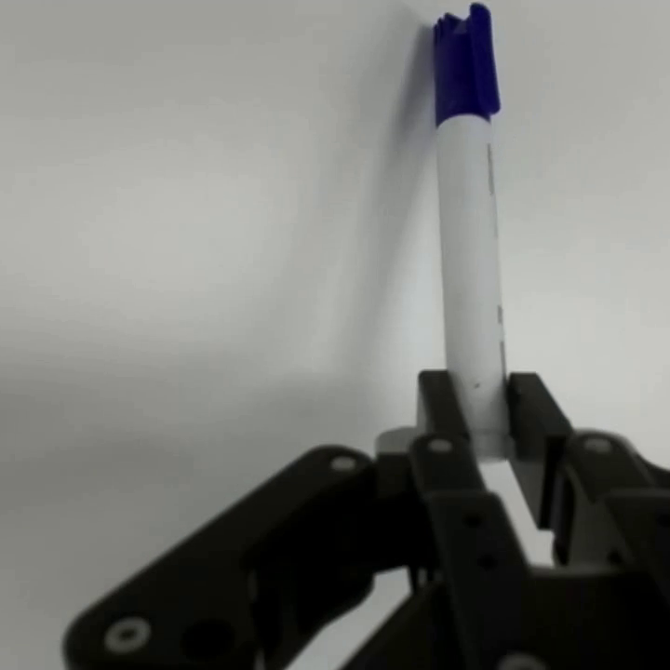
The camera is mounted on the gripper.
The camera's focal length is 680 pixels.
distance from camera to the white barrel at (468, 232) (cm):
17.5
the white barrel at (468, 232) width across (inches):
0.6
